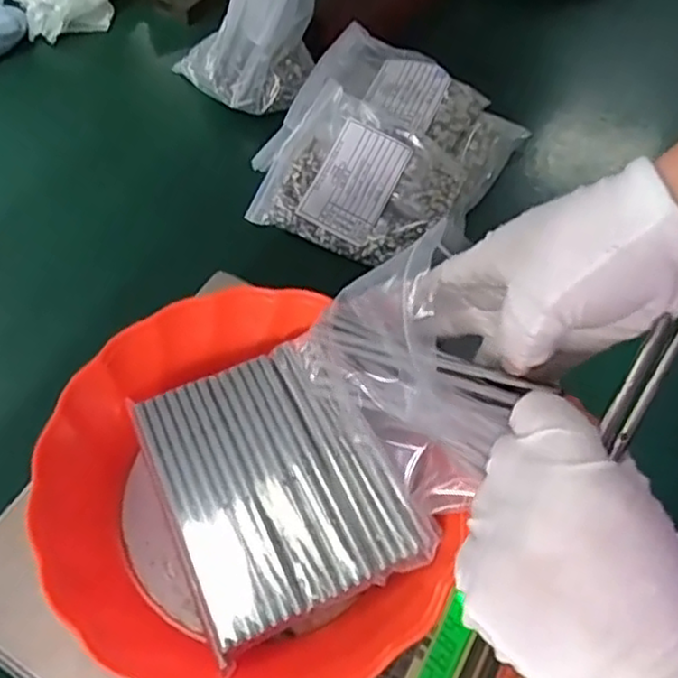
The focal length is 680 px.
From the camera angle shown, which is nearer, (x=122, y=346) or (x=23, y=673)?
(x=23, y=673)

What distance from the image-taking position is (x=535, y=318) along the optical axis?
0.864 ft

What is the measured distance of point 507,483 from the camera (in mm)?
258

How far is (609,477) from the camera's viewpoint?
0.792 ft

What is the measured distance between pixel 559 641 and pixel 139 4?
2.608 feet

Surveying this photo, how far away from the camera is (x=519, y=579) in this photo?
23.7 centimetres

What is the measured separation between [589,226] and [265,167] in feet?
1.44

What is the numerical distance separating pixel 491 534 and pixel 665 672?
0.220 feet

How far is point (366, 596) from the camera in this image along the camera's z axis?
340 mm

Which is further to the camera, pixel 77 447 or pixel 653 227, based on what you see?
pixel 77 447

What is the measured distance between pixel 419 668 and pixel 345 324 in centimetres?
18.5

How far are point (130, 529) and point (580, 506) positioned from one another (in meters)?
0.23

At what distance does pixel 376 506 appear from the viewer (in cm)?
34.5

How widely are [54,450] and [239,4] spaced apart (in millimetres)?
472

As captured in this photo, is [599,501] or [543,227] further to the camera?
[543,227]

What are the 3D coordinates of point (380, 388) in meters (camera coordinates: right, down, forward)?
(0.020, 0.023, 0.327)

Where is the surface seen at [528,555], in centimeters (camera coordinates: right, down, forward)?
(6.4, 7.3, 23.6)

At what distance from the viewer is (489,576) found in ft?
0.80

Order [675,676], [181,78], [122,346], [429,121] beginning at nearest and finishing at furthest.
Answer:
[675,676]
[122,346]
[429,121]
[181,78]

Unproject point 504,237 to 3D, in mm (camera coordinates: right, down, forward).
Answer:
(69, -43, 287)

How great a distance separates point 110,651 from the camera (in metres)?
0.30

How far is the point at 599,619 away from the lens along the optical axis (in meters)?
0.23

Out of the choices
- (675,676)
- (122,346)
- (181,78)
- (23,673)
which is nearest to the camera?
(675,676)
